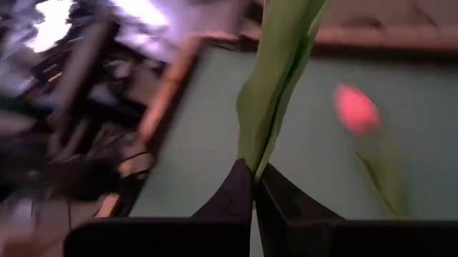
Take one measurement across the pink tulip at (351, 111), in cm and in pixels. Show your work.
Physical span: about 3.5 cm
Endpoints: (341, 122), (366, 97)
Span in pixels = sqrt((366 - 341)^2 + (122 - 97)^2) = 35 px
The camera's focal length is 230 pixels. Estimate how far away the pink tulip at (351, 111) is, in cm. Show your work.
Distance = focal length * physical span / span in pixels = 230 * 3.5 / 35 = 23.0 cm
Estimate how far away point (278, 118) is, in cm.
9.3
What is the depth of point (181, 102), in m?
0.509
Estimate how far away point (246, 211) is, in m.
0.061
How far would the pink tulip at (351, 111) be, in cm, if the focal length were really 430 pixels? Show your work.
Distance = focal length * physical span / span in pixels = 430 * 3.5 / 35 = 43.0 cm
